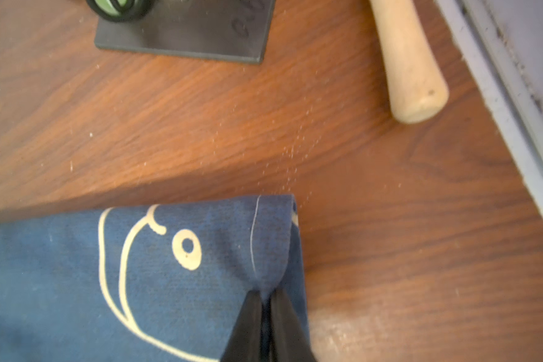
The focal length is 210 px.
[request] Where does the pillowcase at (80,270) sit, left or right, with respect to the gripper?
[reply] Left.
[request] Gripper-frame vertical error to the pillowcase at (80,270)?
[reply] Down: 22 mm.
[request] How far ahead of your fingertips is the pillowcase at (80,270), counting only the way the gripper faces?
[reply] 36 mm.
